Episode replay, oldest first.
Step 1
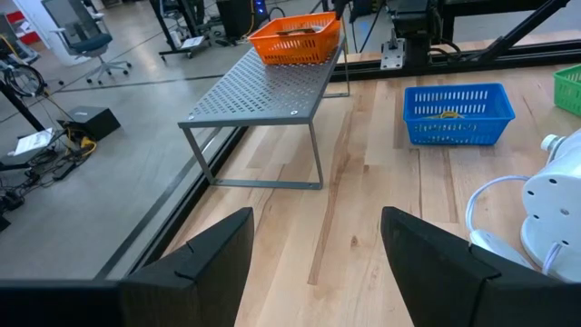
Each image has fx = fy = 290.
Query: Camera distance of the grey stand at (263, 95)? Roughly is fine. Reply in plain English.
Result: That's 46 cm.
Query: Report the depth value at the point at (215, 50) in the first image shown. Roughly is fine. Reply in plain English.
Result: The camera is 417 cm from the point at (215, 50) in the first image shown.
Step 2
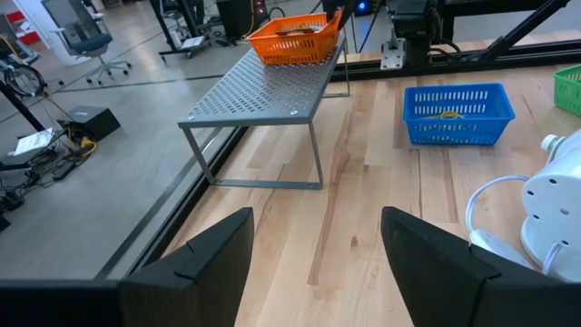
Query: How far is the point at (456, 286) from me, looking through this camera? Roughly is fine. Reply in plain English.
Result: I'd say 7 cm.
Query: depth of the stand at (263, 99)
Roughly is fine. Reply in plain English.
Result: Its depth is about 45 cm.
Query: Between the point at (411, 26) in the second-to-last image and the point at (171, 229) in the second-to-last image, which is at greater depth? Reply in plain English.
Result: It would be the point at (411, 26) in the second-to-last image.
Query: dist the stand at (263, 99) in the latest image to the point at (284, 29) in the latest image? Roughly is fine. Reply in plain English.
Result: Roughly 23 cm.
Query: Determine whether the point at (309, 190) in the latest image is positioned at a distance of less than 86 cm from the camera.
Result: yes
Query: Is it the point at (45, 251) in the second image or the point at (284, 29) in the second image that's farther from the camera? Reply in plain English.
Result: I'd go with the point at (45, 251) in the second image.
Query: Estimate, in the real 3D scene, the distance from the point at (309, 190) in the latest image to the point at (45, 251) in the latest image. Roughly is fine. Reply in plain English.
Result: I get 209 cm.
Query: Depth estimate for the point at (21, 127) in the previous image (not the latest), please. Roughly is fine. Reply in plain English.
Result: 325 cm.
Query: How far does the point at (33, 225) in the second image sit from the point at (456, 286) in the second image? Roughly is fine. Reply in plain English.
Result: I'd say 270 cm.
